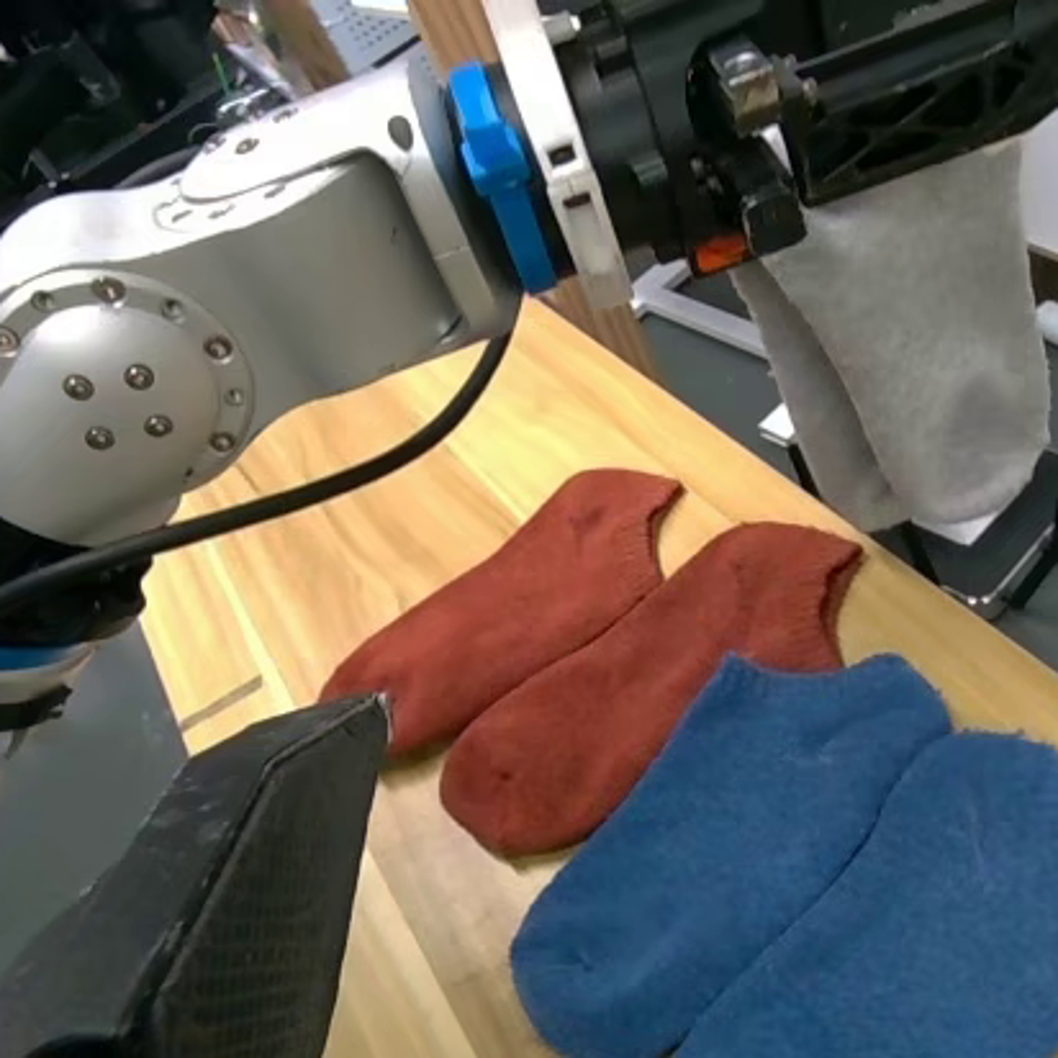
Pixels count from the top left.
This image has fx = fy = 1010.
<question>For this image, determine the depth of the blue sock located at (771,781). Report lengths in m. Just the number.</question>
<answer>0.348</answer>
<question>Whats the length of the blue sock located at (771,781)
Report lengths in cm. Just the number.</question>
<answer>16.8</answer>
